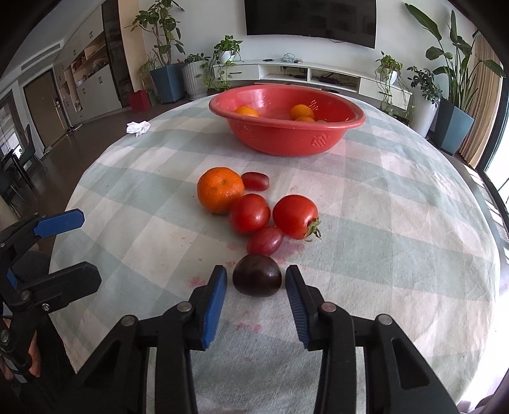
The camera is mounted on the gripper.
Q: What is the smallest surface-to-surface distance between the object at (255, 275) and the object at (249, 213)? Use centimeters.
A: 2.3 centimeters.
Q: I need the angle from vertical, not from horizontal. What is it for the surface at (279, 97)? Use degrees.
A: 26 degrees.
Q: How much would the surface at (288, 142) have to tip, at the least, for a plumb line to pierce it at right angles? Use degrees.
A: 64 degrees.
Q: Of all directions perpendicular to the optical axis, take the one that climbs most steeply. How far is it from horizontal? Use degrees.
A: 42 degrees.
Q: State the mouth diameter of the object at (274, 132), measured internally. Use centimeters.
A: 18.4 centimeters.
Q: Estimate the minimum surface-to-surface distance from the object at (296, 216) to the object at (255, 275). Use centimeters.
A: 2.6 centimeters.
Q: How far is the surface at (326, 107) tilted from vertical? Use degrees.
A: 26 degrees.
